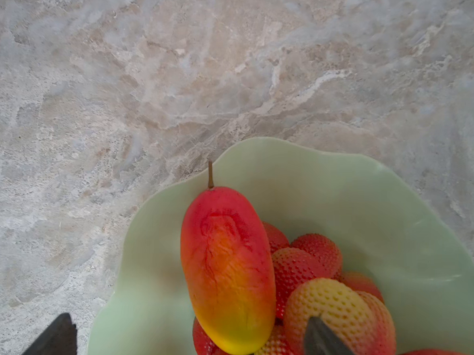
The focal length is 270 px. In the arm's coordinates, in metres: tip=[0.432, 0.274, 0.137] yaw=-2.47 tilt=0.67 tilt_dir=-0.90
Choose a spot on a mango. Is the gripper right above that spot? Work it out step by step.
Mango: at (227, 274)
Going straight down, the gripper lands at: (203, 301)
Gap right in the picture ≈ 0.012 m
Gap up in the picture ≈ 0.011 m
Picture right, in the arm's axes = (cos(yaw), sin(yaw)) = (cos(-2.47), sin(-2.47)) = (-0.783, -0.622)
Picture up, in the arm's axes = (-sin(yaw), cos(yaw)) = (0.622, -0.783)
Move = gap right · picture right + gap up · picture up = 0.012 · (-0.783, -0.622) + 0.011 · (0.622, -0.783) = (-0.003, -0.016) m
Goal = tip + move = (0.432, 0.274) + (-0.003, -0.016) = (0.429, 0.258) m
Length of the move = √((-0.003)² + (-0.016)²) = 0.016 m
Lined up (within 0.02 m)? 0.016 < 0.02, so yes
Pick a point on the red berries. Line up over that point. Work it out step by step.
Red berries: at (330, 307)
Going straight down, the gripper lands at: (203, 301)
Gap right in the picture ≈ 0.056 m
Gap up in the picture ≈ -0.001 m
Picture right, in the arm's axes = (cos(yaw), sin(yaw)) = (cos(-2.47), sin(-2.47)) = (-0.783, -0.622)
Picture up, in the arm's axes = (-sin(yaw), cos(yaw)) = (0.622, -0.783)
Move = gap right · picture right + gap up · picture up = 0.056 · (-0.783, -0.622) + (-0.001) · (0.622, -0.783) = (-0.044, -0.034) m
Goal = tip + move = (0.432, 0.274) + (-0.044, -0.034) = (0.388, 0.240) m
Length of the move = √((-0.044)² + (-0.034)²) = 0.056 m
Lined up before the move (within 0.02 m)? 0.056 ≥ 0.02, so no
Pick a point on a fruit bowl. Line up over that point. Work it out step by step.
Fruit bowl: at (367, 202)
Going straight down, the gripper lands at: (203, 301)
Gap right in the picture ≈ 0.104 m
Gap up in the picture ≈ 0.045 m
Picture right, in the arm's axes = (cos(yaw), sin(yaw)) = (cos(-2.47), sin(-2.47)) = (-0.783, -0.622)
Picture up, in the arm's axes = (-sin(yaw), cos(yaw)) = (0.622, -0.783)
Move = gap right · picture right + gap up · picture up = 0.104 · (-0.783, -0.622) + 0.045 · (0.622, -0.783) = (-0.053, -0.100) m
Goal = tip + move = (0.432, 0.274) + (-0.053, -0.100) = (0.379, 0.174) m
Length of the move = √((-0.053)² + (-0.100)²) = 0.113 m
Lined up before the move (within 0.02 m)? 0.113 ≥ 0.02, so no
